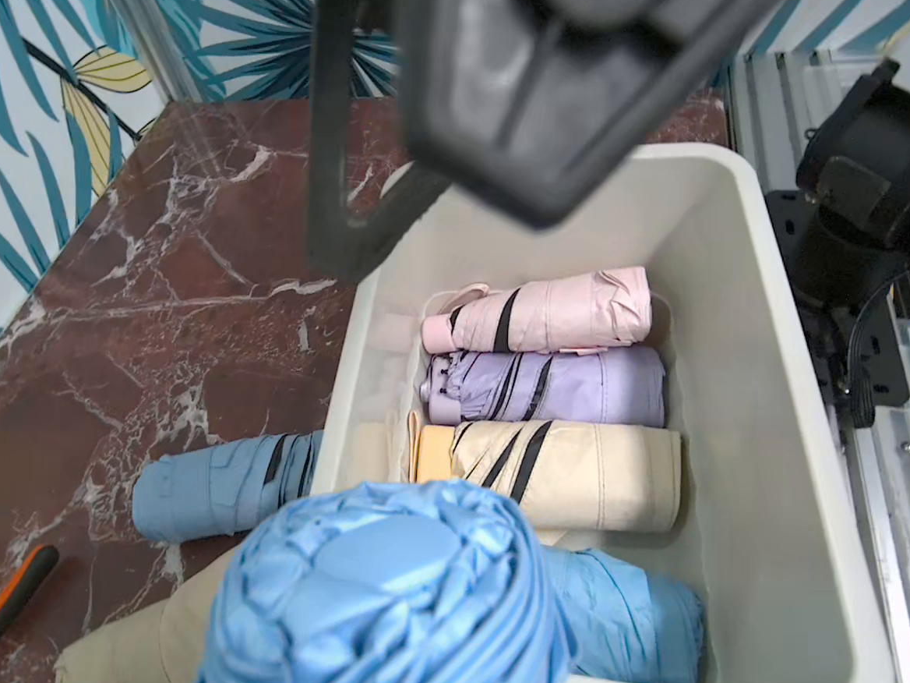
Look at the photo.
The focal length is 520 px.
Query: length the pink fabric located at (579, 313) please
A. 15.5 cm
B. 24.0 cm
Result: A.
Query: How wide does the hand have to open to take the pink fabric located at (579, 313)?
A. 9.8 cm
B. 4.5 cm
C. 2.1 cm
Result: B.
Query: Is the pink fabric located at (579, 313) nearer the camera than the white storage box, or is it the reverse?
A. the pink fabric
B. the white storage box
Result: B.
